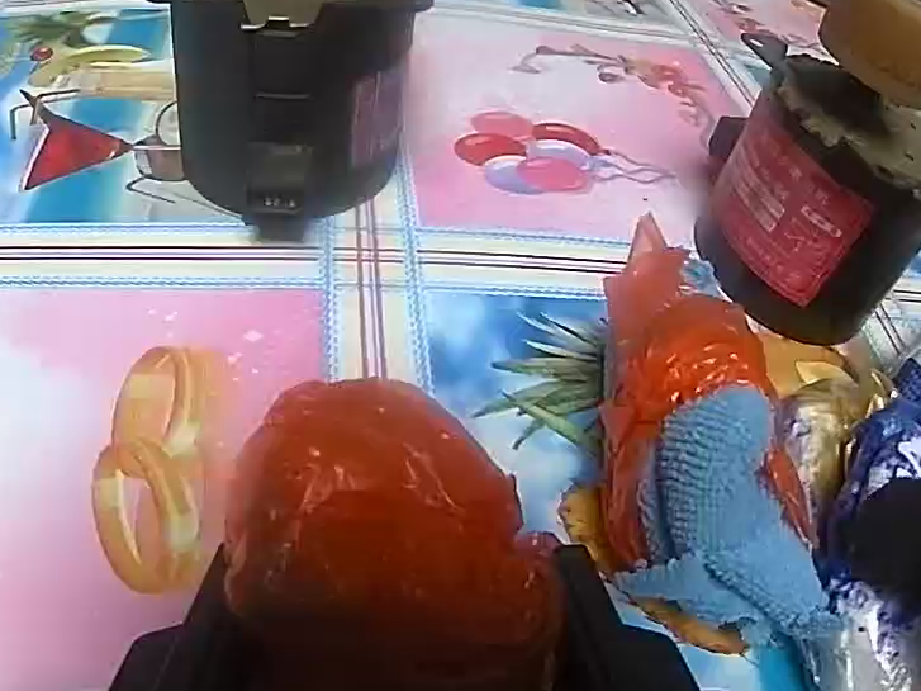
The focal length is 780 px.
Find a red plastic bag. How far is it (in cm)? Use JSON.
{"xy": [402, 606], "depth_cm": 9.5}
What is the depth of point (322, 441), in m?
0.106
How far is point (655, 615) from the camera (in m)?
0.127
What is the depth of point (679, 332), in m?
0.130
